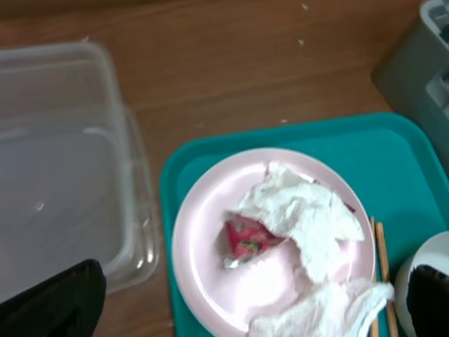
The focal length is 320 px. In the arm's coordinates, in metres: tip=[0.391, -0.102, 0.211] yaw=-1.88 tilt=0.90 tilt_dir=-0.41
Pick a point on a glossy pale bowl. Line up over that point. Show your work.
Glossy pale bowl: at (235, 294)
Going straight down, the gripper lands at: (226, 301)
Error right in the image ≈ 0.008 m
Error up in the image ≈ 0.006 m
Image right, in the arm's axes = (cos(yaw), sin(yaw)) = (cos(-1.88), sin(-1.88)) = (-0.304, -0.953)
Image up, in the arm's axes = (-sin(yaw), cos(yaw)) = (0.953, -0.304)
Move = error right × image right + error up × image up = 0.008 × (-0.304, -0.953) + 0.006 × (0.953, -0.304) = (0.003, -0.009) m
Goal = tip + move = (0.391, -0.102) + (0.003, -0.009) = (0.394, -0.111) m
Distance to move = √(0.003² + (-0.009)²) = 0.009 m
Lined up before the move (within 0.02 m)? 0.009 < 0.02, so yes
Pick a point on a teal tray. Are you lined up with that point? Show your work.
Teal tray: at (374, 147)
Going straight down, the gripper lands at: (226, 301)
Error right in the image ≈ 0.161 m
Error up in the image ≈ 0.166 m
Image right, in the arm's axes = (cos(yaw), sin(yaw)) = (cos(-1.88), sin(-1.88)) = (-0.304, -0.953)
Image up, in the arm's axes = (-sin(yaw), cos(yaw)) = (0.953, -0.304)
Move = error right × image right + error up × image up = 0.161 × (-0.304, -0.953) + 0.166 × (0.953, -0.304) = (0.109, -0.204) m
Goal = tip + move = (0.391, -0.102) + (0.109, -0.204) = (0.500, -0.306) m
Distance to move = √(0.109² + (-0.204)²) = 0.231 m
Lined up (within 0.02 m)? 0.231 ≥ 0.02, so no
